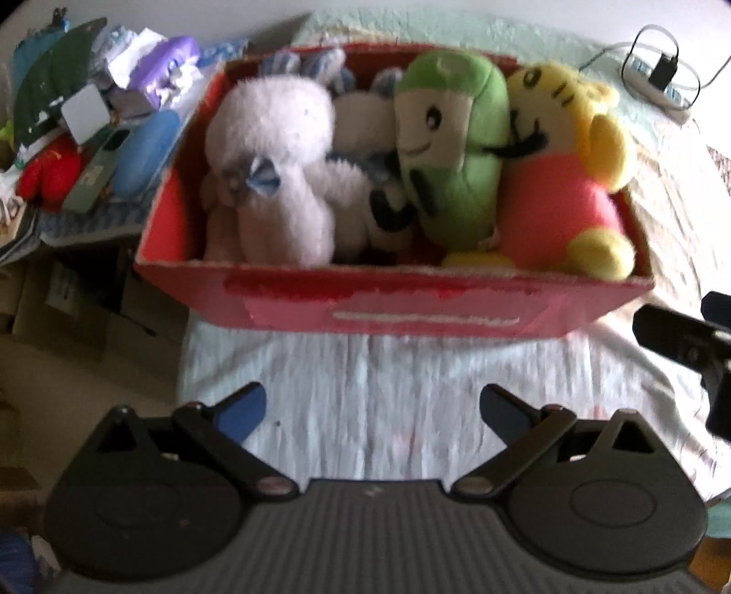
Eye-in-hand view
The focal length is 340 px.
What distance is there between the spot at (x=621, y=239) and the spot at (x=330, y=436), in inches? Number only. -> 9
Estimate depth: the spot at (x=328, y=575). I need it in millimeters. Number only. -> 38
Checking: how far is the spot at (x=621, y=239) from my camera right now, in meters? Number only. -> 0.14
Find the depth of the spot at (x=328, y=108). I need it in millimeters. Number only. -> 168
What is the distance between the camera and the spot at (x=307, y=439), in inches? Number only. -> 10
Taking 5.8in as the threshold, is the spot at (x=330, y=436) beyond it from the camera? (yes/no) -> yes
